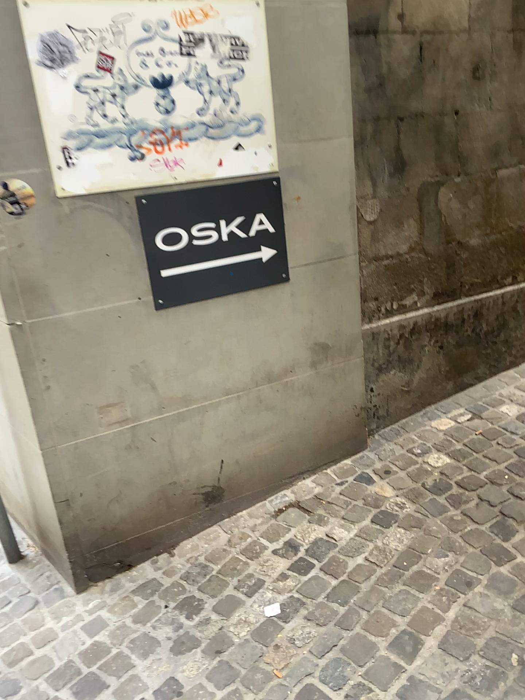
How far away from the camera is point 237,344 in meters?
2.30

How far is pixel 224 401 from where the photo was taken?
91.7 inches

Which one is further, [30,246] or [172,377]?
[172,377]

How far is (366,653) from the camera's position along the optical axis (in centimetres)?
171

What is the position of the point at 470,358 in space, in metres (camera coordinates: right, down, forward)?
(1.08, 0.08, 3.01)

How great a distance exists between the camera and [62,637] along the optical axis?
1989mm

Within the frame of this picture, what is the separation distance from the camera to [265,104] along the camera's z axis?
2098mm

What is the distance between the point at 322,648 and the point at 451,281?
1806 millimetres

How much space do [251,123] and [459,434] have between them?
5.40 ft

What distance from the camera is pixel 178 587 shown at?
2.11 metres

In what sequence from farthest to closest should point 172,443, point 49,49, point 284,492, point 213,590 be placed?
point 284,492
point 172,443
point 213,590
point 49,49

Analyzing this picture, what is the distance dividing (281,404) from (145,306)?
29.2 inches

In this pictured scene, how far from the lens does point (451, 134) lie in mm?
2633

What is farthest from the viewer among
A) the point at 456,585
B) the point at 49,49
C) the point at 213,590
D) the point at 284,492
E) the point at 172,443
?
the point at 284,492

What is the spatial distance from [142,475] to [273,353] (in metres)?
0.71

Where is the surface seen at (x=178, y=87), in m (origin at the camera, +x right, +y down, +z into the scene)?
(-0.28, -0.85, 1.94)

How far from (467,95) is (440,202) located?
18.8 inches

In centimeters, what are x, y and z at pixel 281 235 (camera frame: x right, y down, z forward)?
(8, -42, 226)

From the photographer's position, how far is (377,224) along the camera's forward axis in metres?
2.57

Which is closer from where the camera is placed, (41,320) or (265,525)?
(41,320)

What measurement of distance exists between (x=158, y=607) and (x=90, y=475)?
1.71ft

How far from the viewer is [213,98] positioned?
2004 millimetres

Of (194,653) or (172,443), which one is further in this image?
(172,443)
